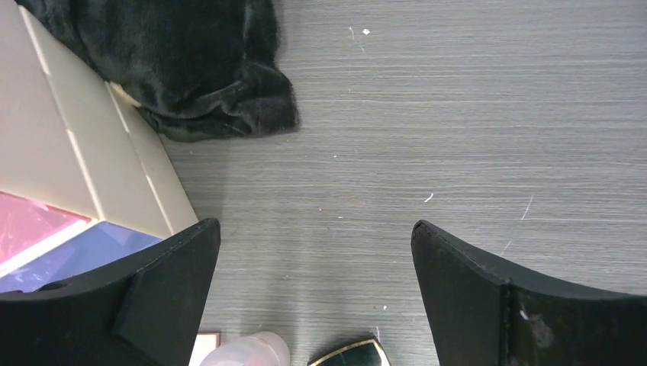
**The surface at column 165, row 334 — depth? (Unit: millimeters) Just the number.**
98

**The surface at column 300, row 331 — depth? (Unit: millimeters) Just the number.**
292

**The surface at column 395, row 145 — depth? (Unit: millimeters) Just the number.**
340

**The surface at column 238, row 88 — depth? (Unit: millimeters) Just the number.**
324

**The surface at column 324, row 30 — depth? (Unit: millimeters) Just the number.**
390

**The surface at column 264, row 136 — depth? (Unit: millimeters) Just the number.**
348

